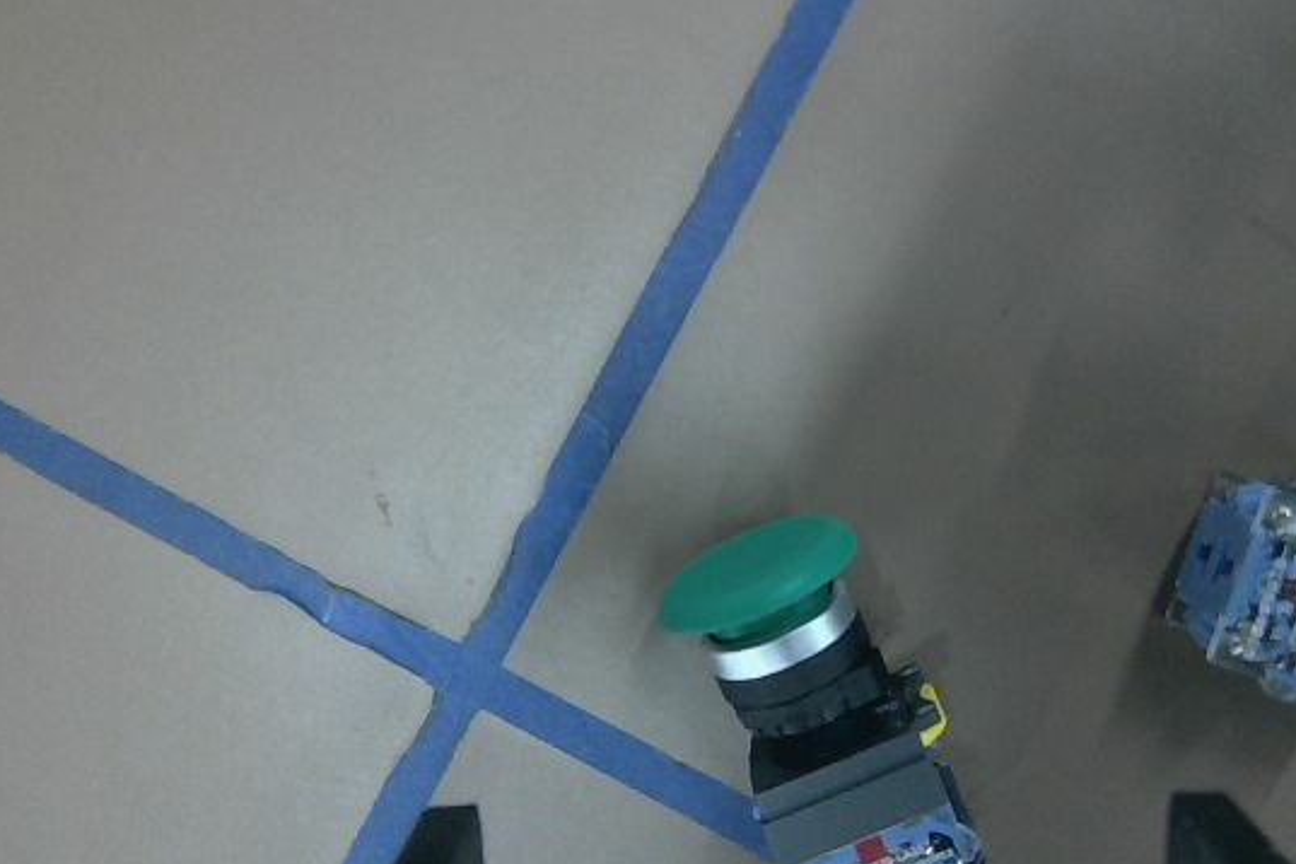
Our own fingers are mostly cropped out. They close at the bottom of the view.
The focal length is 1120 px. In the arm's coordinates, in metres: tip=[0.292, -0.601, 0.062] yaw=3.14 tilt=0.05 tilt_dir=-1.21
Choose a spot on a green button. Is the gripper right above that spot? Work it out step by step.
Green button: at (797, 638)
Spot straight below the gripper: (804, 733)
Error right in the image ≈ -0.001 m
Error up in the image ≈ 0.018 m
Image right, in the arm's axes = (cos(yaw), sin(yaw)) = (cos(3.14), sin(3.14)) = (-1.000, 0.002)
Image up, in the arm's axes = (-sin(yaw), cos(yaw)) = (-0.002, -1.000)
Move = error right * image right + error up * image up = -0.001 * (-1.000, 0.002) + 0.018 * (-0.002, -1.000) = (0.001, -0.018) m
Goal = tip + move = (0.292, -0.601) + (0.001, -0.018) = (0.293, -0.619) m
Length of the move = sqrt(0.001^2 + (-0.018)^2) = 0.018 m
Lined up (within 0.02 m)? 0.018 < 0.02, so yes
